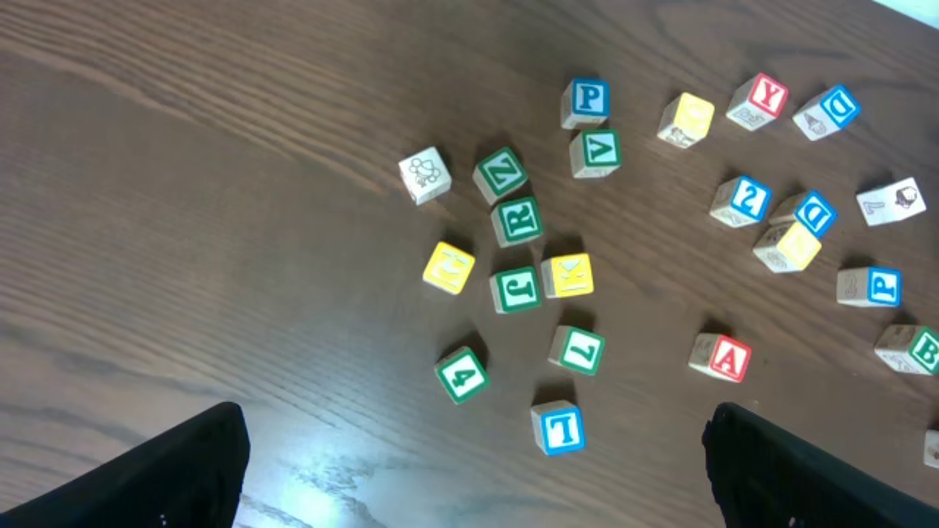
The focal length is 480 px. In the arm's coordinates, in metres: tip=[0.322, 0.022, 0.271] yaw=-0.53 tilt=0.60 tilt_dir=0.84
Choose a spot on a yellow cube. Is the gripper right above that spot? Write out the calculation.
Yellow cube: at (451, 263)
Spot straight below the gripper: (421, 352)
Gap right in the image ≈ 0.019 m
Gap up in the image ≈ 0.067 m
Image right, in the arm's axes = (cos(yaw), sin(yaw)) = (cos(-0.53), sin(-0.53)) = (0.863, -0.506)
Image up, in the arm's axes = (-sin(yaw), cos(yaw)) = (0.506, 0.863)
Move = gap right × image right + gap up × image up = 0.019 × (0.863, -0.506) + 0.067 × (0.506, 0.863) = (0.050, 0.048) m
Goal = tip + move = (0.322, 0.022) + (0.050, 0.048) = (0.372, 0.070) m
Distance to move = √(0.050² + 0.048²) = 0.069 m
Lined up (within 0.02 m)? 0.069 ≥ 0.02, so no
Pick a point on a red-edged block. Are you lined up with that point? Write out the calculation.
Red-edged block: at (719, 360)
Spot straight below the gripper: (421, 352)
Gap right in the image ≈ 0.228 m
Gap up in the image ≈ -0.004 m
Image right, in the arm's axes = (cos(yaw), sin(yaw)) = (cos(-0.53), sin(-0.53)) = (0.863, -0.506)
Image up, in the arm's axes = (-sin(yaw), cos(yaw)) = (0.506, 0.863)
Move = gap right × image right + gap up × image up = 0.228 × (0.863, -0.506) + (-0.004) × (0.506, 0.863) = (0.195, -0.119) m
Goal = tip + move = (0.322, 0.022) + (0.195, -0.119) = (0.517, -0.097) m
Distance to move = √(0.195² + (-0.119)²) = 0.228 m
Lined up (within 0.02 m)? 0.228 ≥ 0.02, so no
